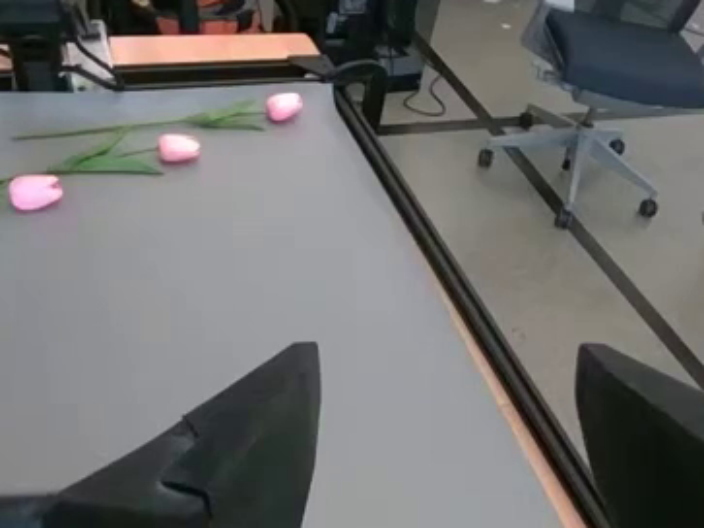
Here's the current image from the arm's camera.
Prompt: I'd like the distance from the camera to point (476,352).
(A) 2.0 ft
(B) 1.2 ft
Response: A

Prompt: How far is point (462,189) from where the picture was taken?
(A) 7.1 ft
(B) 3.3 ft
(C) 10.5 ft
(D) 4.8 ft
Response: A

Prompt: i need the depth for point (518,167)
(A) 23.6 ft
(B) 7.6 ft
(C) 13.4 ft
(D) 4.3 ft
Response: B

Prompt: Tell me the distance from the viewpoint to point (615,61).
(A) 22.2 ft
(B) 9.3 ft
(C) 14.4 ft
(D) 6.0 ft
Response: D

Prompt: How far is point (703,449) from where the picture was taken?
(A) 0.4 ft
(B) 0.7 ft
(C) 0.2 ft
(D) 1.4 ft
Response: C

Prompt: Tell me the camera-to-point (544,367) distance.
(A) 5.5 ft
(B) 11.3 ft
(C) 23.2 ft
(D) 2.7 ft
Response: A

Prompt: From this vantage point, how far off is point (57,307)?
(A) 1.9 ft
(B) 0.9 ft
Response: A

